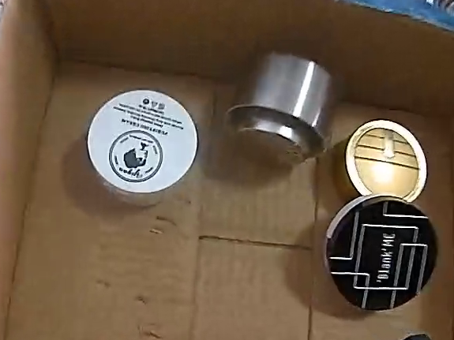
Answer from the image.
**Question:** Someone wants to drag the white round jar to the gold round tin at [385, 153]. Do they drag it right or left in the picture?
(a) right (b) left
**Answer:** (a)

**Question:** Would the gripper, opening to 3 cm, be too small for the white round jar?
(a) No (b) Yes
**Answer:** (b)

